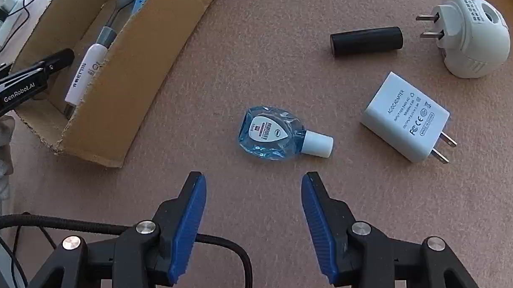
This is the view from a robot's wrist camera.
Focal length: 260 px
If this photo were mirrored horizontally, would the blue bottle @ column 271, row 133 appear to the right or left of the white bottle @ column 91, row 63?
left
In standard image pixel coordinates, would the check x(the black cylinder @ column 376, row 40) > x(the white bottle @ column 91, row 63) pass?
yes
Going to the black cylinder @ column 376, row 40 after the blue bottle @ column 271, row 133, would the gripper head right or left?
right
